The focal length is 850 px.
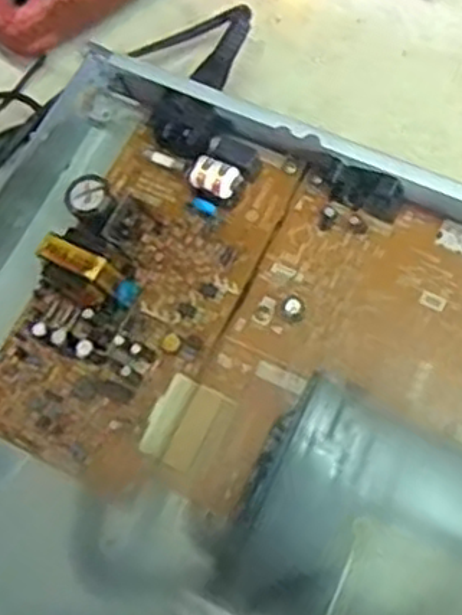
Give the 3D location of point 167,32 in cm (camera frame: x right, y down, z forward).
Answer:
(-3.1, -13.1, 39.4)

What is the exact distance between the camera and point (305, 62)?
39.1 centimetres

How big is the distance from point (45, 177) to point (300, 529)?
181mm

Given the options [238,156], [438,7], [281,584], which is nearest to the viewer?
[281,584]

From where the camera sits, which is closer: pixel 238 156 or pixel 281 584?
pixel 281 584

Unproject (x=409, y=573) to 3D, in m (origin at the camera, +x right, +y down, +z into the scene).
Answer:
(0.059, 0.084, 0.292)

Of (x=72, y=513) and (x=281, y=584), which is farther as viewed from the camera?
(x=72, y=513)

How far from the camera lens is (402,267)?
339 mm

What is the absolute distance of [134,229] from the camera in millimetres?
351

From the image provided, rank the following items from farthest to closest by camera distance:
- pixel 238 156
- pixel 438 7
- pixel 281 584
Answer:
pixel 438 7, pixel 238 156, pixel 281 584

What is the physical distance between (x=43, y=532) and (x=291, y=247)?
0.457 ft

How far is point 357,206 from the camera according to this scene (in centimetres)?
34.6

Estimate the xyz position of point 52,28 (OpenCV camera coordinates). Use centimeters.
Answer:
(-8.3, -13.0, 38.8)

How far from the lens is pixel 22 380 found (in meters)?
0.350

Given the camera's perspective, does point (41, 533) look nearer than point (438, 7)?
Yes

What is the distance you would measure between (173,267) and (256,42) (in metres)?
0.125

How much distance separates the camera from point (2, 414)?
348 millimetres

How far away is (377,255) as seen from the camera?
1.122ft

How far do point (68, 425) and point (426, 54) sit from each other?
22.5 cm

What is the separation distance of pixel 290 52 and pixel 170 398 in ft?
0.566

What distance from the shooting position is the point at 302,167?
0.354 metres

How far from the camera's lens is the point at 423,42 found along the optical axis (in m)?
0.384

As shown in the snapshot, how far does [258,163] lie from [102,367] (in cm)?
10.1
